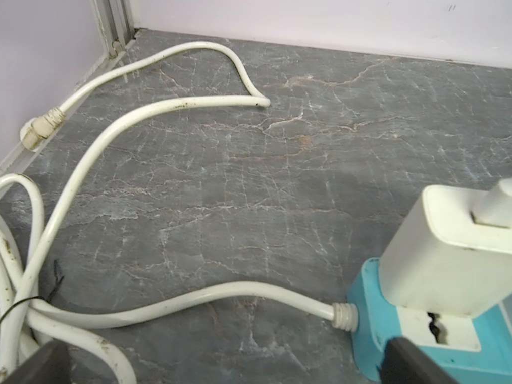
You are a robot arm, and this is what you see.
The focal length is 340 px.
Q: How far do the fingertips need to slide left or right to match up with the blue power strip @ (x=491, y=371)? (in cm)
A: right: 12 centimetres
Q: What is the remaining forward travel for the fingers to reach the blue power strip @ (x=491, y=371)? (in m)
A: around 0.03 metres
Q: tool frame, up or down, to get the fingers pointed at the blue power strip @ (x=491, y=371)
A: down
